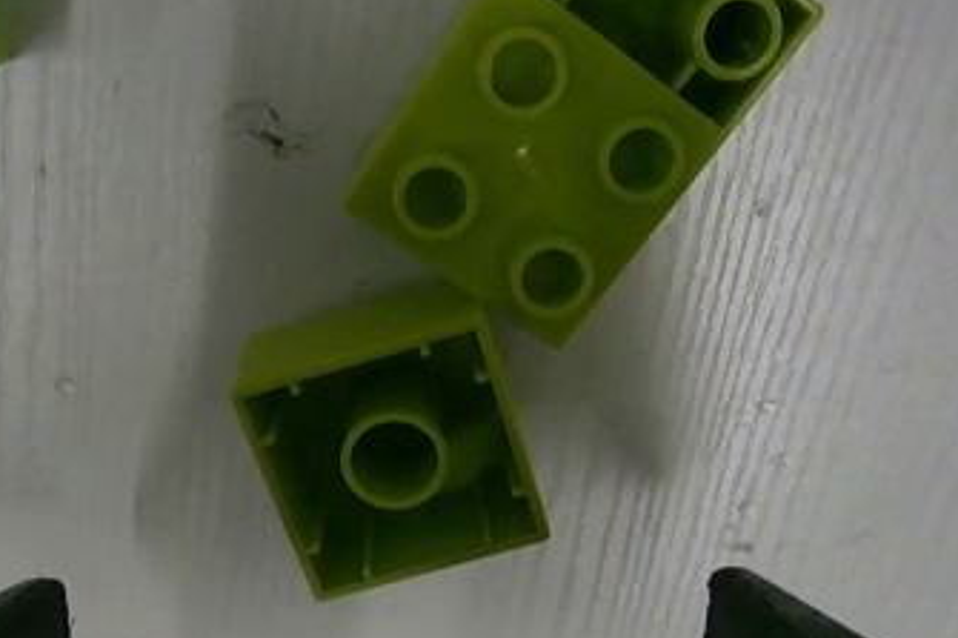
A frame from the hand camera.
- A person stands in front of the camera, facing it. Which of their hands, left or right, is nearer to the green lego located at x=633, y=30?
- left
- In a list sorted by decreasing x-coordinate, would an object exactly at the image centre come after or before the green lego located at x=633, y=30?
- after
